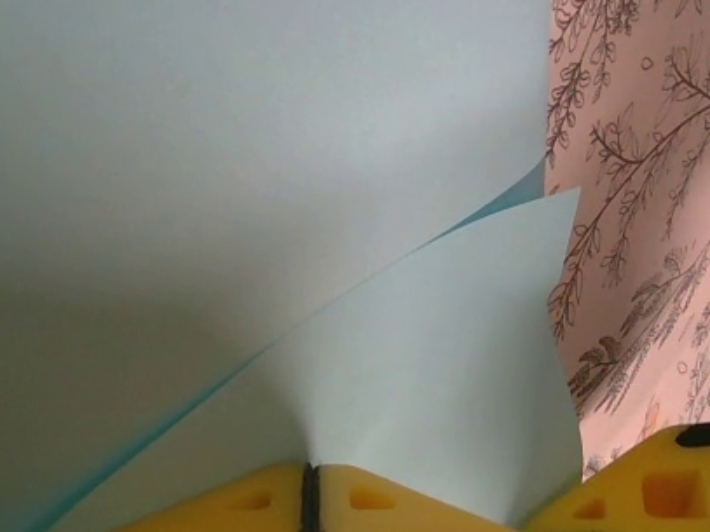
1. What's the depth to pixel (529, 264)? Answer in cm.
around 12.4 cm
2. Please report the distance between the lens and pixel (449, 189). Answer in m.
around 0.100 m
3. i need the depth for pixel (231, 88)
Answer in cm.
around 6.7 cm
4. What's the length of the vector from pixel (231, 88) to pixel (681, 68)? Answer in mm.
around 123 mm
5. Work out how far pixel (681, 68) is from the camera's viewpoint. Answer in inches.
around 6.0 in
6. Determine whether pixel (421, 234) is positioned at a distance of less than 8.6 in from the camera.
yep
